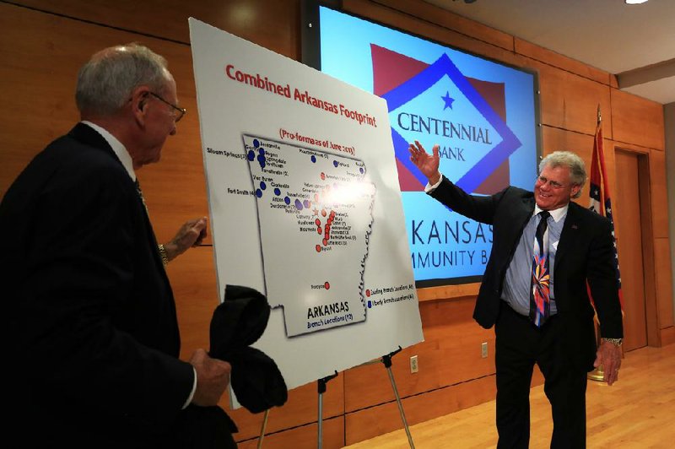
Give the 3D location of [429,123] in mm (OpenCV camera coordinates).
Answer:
(649, -708, 3518)

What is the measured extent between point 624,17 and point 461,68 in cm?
144

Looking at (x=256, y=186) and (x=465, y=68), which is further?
(x=465, y=68)

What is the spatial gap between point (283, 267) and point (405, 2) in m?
2.59

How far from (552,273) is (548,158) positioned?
56 centimetres

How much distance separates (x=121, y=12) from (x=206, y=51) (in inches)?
45.6

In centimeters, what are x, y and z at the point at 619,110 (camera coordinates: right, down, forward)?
(300, -122, 533)

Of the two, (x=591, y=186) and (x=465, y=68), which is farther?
(x=591, y=186)

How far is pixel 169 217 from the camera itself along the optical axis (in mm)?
2432

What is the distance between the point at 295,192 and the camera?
167 cm

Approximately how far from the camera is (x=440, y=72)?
359 cm

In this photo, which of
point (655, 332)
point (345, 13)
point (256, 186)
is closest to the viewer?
point (256, 186)

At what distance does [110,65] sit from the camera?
1.09 m

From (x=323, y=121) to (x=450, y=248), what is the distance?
2042 millimetres

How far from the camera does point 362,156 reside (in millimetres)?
2014

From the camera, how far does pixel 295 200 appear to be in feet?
5.46

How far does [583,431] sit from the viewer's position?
226 cm

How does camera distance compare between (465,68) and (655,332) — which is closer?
(465,68)

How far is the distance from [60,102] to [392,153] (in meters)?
1.46

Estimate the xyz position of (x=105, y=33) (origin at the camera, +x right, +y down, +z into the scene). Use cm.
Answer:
(-107, -88, 230)

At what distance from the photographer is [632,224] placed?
563 cm

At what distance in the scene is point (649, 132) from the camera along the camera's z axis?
5734 millimetres

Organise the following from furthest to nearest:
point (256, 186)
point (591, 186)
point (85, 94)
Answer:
point (591, 186) > point (256, 186) > point (85, 94)
